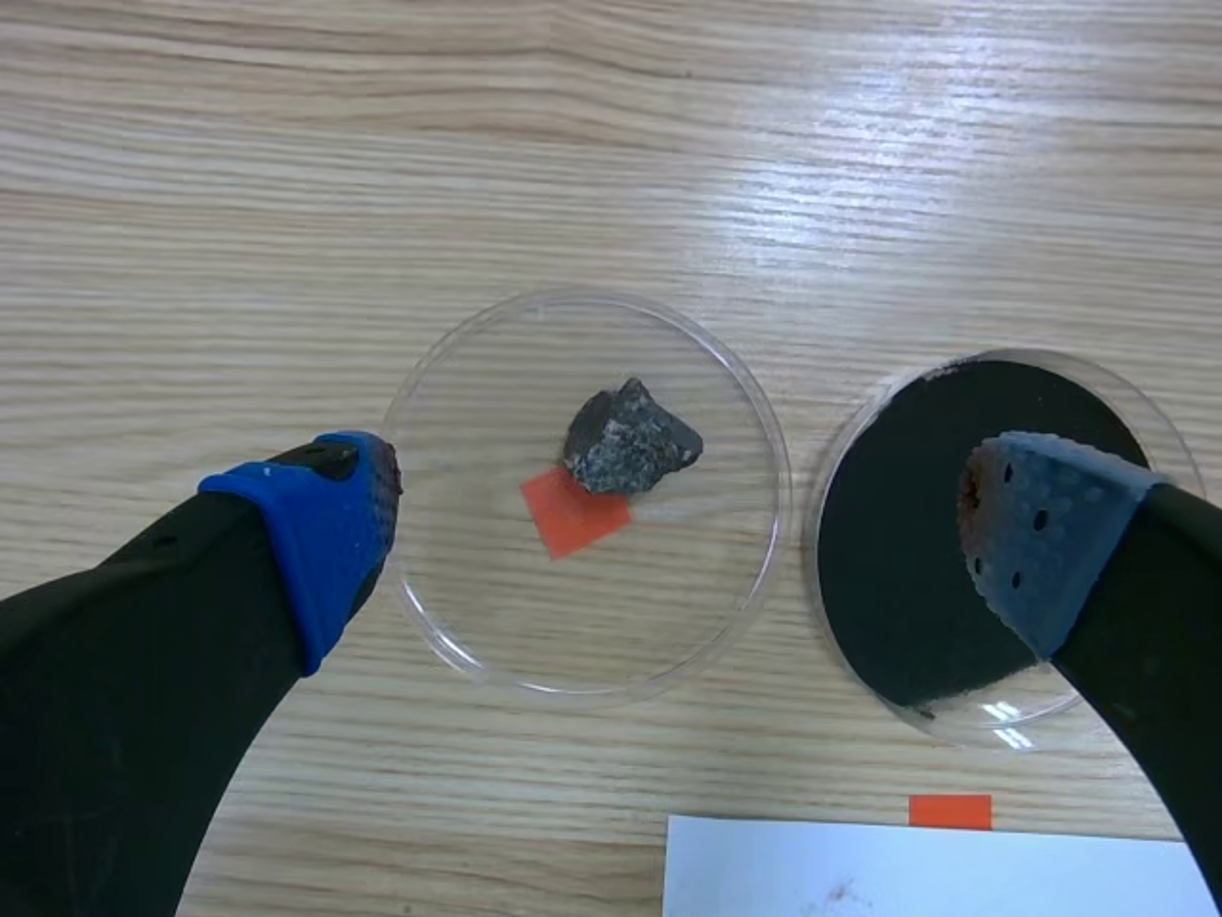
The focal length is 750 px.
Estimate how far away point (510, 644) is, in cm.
18.1
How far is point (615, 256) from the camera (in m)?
0.180
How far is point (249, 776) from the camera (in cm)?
17.9
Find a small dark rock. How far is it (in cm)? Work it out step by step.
Pixel: (625, 440)
Endpoints: (584, 487), (663, 409)
Size in pixels = √((663 - 584)² + (487 - 409)²) = 111 px
Physical size ≈ 2.4 cm
Distance = focal length × physical size / size in pixels = 750 × 2.4 / 111 = 16.2 cm
